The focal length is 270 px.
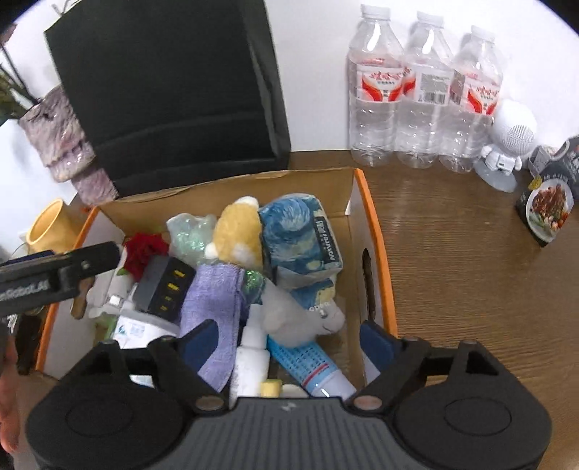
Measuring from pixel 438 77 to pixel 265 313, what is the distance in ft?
1.030

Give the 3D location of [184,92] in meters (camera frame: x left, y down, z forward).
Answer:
(0.106, -0.166, 0.216)

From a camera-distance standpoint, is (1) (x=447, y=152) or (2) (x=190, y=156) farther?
(1) (x=447, y=152)

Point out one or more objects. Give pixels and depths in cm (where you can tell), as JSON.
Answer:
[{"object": "orange-edged box", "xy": [375, 231], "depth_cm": 20.1}, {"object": "bench", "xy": [470, 275], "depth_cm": 24.3}, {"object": "small yellow block", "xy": [271, 389]}]

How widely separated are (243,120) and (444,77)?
23.8 cm

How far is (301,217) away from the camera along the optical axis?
0.189 meters

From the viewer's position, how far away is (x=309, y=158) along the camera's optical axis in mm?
384

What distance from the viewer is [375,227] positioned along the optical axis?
0.202 meters

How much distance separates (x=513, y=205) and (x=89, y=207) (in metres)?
0.693

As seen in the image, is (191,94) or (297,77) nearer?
(191,94)

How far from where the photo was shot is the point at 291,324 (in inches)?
7.17

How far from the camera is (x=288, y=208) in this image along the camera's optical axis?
19.3 cm

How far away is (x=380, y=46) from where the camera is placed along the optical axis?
218 mm

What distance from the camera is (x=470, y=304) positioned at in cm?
22.6

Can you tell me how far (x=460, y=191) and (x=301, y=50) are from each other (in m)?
0.280

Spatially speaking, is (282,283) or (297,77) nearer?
(282,283)

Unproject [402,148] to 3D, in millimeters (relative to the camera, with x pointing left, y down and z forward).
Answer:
(-164, -166, 352)

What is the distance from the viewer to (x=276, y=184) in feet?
0.865
